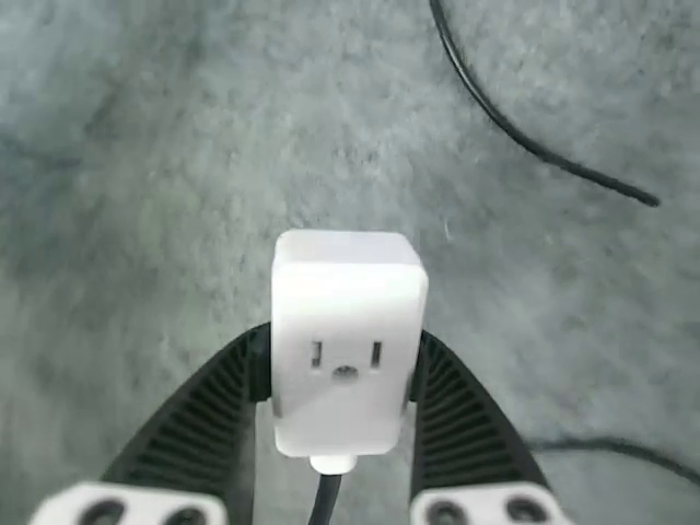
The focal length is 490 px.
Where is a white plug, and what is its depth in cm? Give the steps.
Location: (348, 289)
Edge pixels: (272, 350), (416, 355)
Span in pixels = √((416 − 272)² + (355 − 350)²) = 144 px
Actual span ≈ 3.2 cm
Depth = focal length × actual span ÷ span in pixels = 490 × 3.2 ÷ 144 = 10.9 cm
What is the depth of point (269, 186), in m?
0.184
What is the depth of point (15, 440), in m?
0.201
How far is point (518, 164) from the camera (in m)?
0.180
